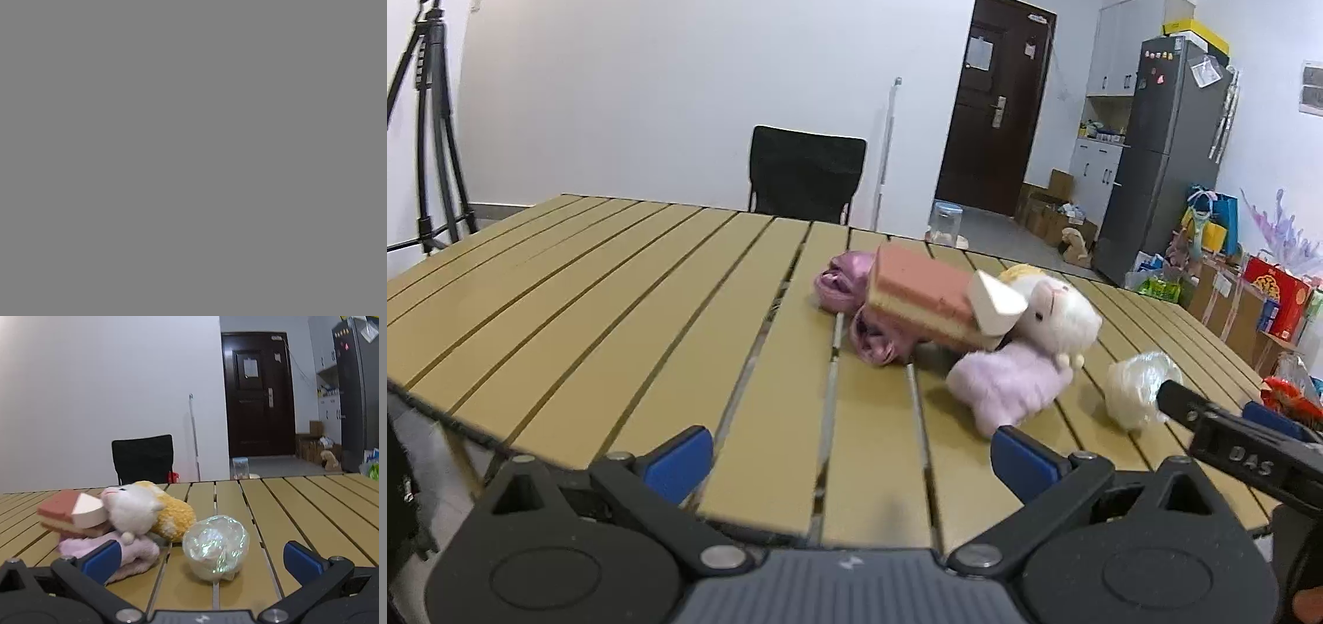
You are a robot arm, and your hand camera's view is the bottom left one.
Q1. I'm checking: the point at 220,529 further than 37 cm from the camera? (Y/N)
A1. N

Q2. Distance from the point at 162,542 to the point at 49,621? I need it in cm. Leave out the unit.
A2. 29.1

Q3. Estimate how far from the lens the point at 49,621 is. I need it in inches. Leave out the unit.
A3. 1.8

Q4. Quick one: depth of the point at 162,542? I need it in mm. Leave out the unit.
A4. 331

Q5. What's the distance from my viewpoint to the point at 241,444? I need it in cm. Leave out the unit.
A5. 405.8

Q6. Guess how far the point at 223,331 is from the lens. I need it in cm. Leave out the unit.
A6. 377.0

